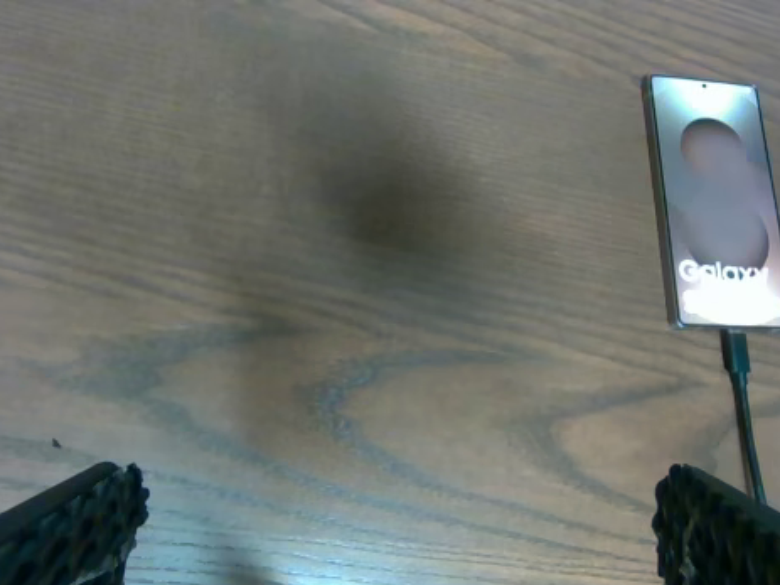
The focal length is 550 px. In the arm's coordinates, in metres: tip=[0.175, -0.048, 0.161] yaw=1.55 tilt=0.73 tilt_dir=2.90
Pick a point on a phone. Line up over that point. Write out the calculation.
Phone: pixel (720, 226)
Spot straight below the gripper: (326, 465)
Gap right in the picture ≈ 0.223 m
Gap up in the picture ≈ 0.136 m
Picture right, in the arm's axes = (cos(yaw), sin(yaw)) = (cos(1.55), sin(1.55)) = (0.021, 1.000)
Picture up, in the arm's axes = (-sin(yaw), cos(yaw)) = (-1.000, 0.021)
Move = gap right × picture right + gap up × picture up = 0.223 × (0.021, 1.000) + 0.136 × (-1.000, 0.021) = (-0.131, 0.226) m
Target = tip + move = (0.175, -0.048) + (-0.131, 0.226) = (0.044, 0.178) m
Distance to move = √((-0.131)² + 0.226²) = 0.261 m
Already lined up (within 0.02 m)? 0.261 ≥ 0.02, so no
